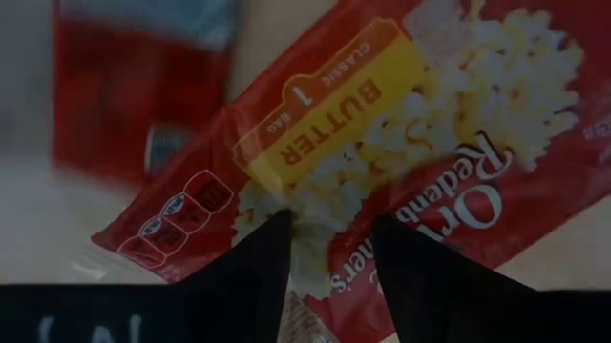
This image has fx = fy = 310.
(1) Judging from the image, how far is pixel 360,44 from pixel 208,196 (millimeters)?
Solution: 67
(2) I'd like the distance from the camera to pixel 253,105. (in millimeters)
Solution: 94
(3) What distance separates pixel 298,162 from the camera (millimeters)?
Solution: 99
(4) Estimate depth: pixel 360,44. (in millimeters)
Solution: 90
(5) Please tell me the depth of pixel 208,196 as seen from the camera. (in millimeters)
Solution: 102
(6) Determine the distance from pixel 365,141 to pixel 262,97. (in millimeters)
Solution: 35
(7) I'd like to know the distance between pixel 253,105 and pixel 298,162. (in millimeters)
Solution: 22
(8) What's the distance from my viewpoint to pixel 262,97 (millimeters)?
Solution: 94
